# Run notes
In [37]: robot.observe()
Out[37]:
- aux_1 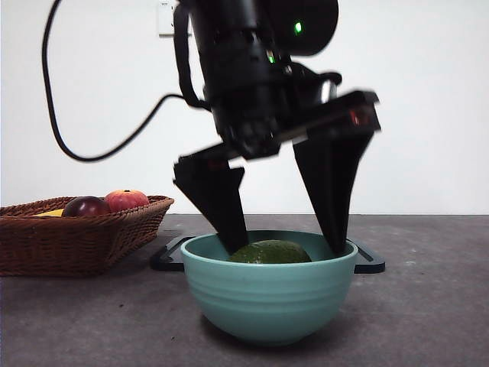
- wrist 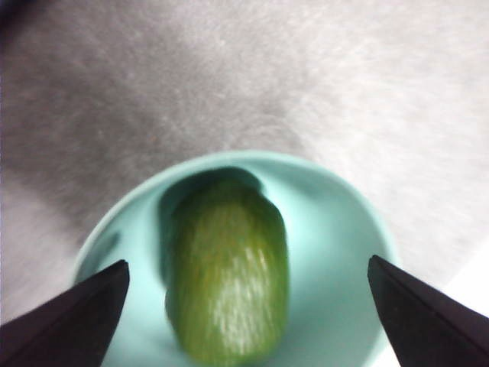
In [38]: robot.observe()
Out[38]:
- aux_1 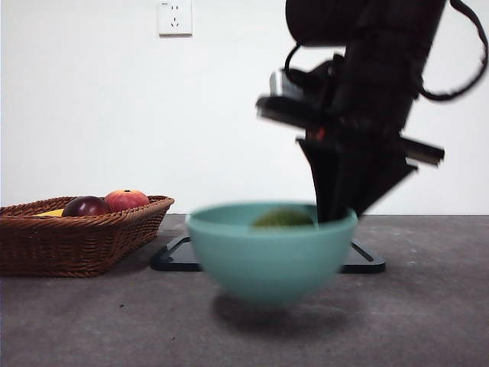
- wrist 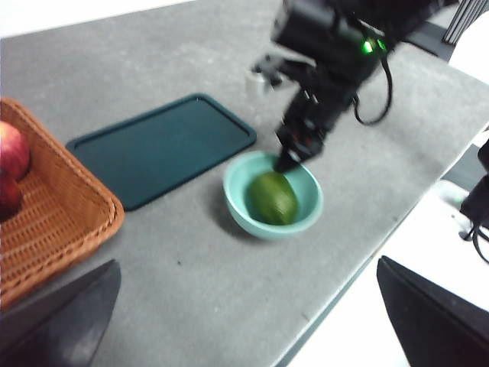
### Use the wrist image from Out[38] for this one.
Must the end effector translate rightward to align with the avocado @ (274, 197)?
Yes.

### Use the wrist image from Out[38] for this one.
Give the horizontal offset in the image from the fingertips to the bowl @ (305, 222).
Approximately 68 mm right.

